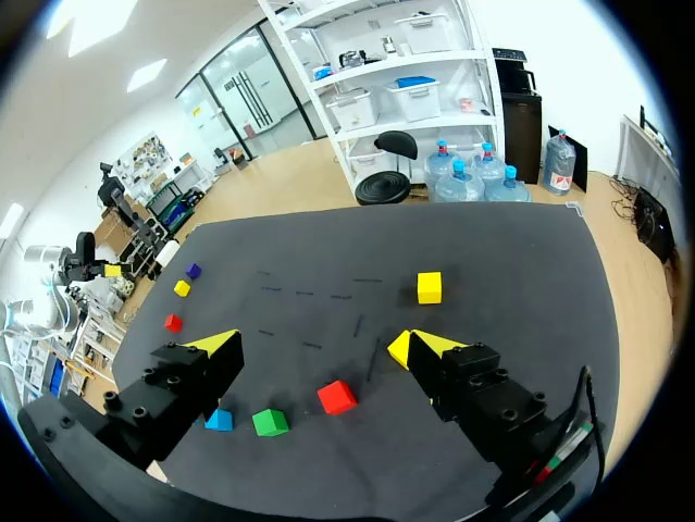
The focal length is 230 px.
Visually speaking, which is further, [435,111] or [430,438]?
[435,111]

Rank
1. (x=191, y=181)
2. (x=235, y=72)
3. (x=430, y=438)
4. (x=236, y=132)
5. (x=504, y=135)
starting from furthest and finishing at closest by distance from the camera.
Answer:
(x=191, y=181)
(x=236, y=132)
(x=235, y=72)
(x=504, y=135)
(x=430, y=438)

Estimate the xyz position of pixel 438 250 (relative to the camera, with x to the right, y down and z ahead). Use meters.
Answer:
(0.144, -0.015, 0.343)

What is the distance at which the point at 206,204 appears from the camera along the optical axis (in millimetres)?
3214

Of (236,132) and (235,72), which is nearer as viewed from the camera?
(235,72)

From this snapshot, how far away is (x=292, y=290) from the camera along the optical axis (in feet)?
1.274

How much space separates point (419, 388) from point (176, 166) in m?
4.866

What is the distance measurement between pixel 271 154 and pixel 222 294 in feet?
12.572

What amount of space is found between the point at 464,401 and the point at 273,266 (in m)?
0.435

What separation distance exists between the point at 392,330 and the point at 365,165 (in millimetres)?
1472

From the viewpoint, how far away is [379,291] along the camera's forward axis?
0.332 m

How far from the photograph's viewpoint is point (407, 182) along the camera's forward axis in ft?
3.844

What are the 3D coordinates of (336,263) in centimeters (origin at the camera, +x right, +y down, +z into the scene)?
(-1.9, 0.5, 39.7)

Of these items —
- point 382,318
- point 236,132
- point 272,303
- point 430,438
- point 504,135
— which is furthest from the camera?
point 236,132

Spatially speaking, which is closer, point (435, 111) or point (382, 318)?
point (382, 318)

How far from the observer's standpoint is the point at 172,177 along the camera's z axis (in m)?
3.180

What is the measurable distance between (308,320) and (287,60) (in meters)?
3.276

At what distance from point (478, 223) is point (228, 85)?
390.2 centimetres

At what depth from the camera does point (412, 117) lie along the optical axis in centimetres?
112.3

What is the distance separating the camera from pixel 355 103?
45.93 inches

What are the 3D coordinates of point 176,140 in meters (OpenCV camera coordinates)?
(-3.248, -2.306, 3.050)

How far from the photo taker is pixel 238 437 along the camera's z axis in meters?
0.230

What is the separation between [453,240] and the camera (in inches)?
13.59
